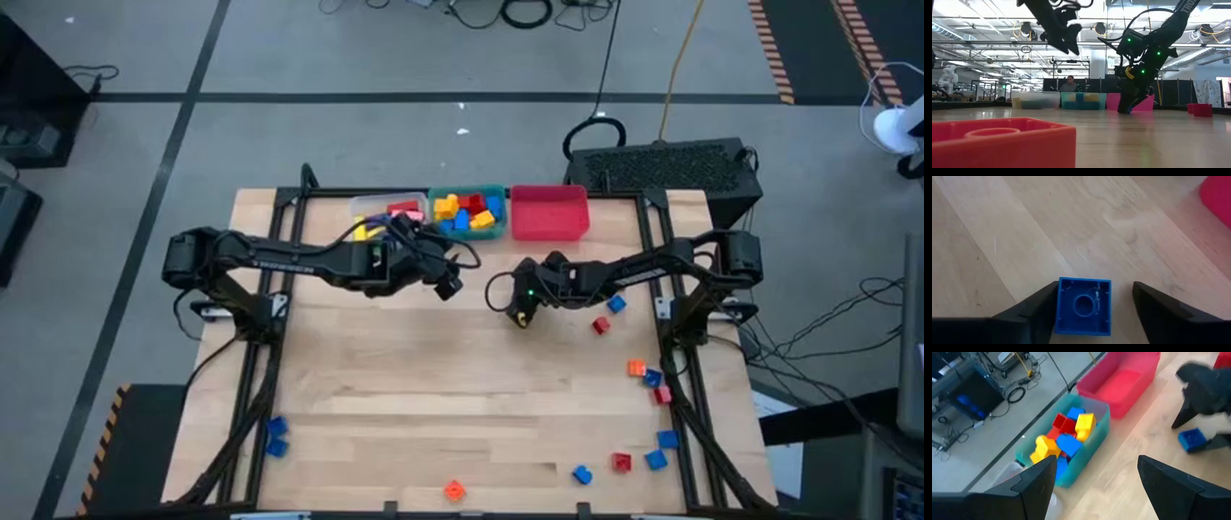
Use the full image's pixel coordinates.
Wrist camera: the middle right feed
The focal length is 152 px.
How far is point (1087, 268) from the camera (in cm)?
11.5
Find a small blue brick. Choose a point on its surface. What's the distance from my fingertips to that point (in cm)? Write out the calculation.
Where the fingertips would meet: at (1097, 286), depth ≈ 10.9 cm
Small blue brick: at (1083, 306), depth ≈ 9.2 cm
Ahead = object depth - fingertip depth = 9.2 - 10.9 = -1.7 cm
Right of the fingertips ≈ -1.0 cm
Down from the fingertips ≈ 1.0 cm
Straight-line distance = √(ahead² + right² + down²) = √((-1.7)² + (-1.0)² + 1.0²) = 2.2 cm
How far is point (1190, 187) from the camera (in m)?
0.14
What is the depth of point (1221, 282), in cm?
11.9
